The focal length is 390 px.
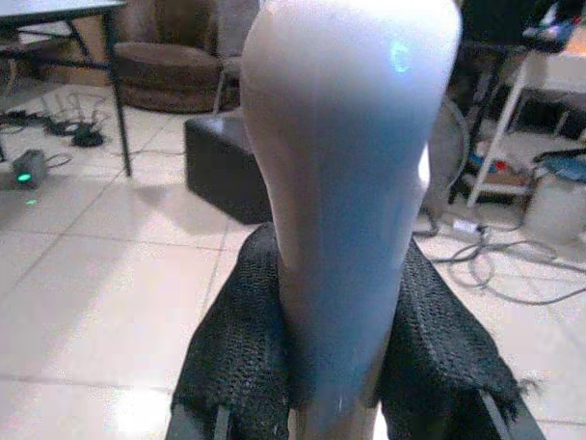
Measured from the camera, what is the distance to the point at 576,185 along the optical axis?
1331mm

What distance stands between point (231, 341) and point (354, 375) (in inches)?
0.86

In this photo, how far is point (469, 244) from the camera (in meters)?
1.390

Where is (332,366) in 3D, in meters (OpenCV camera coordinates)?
(0.006, 0.023, 0.063)

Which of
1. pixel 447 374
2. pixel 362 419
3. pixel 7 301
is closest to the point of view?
pixel 447 374

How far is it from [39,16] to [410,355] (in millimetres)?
1131

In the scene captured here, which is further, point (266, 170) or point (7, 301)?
point (7, 301)

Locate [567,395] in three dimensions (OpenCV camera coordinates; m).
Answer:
(0.639, 0.407, 0.916)

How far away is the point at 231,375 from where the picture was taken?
0.054 m

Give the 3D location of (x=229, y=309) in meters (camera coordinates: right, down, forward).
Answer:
(-0.010, 0.014, 0.062)

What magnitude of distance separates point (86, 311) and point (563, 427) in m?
1.112

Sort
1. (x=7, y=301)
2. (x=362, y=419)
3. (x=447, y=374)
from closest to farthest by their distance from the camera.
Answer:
(x=447, y=374), (x=362, y=419), (x=7, y=301)

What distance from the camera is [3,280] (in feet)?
3.263

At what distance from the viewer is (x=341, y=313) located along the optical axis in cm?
5.7

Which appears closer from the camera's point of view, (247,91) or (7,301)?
(247,91)

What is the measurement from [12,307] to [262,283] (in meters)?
1.111

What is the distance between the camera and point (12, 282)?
99.5cm

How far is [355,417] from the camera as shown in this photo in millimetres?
72

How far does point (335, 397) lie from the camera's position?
67 mm

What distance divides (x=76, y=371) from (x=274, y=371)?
944mm

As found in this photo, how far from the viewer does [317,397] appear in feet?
0.223

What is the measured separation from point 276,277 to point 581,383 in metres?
1.186
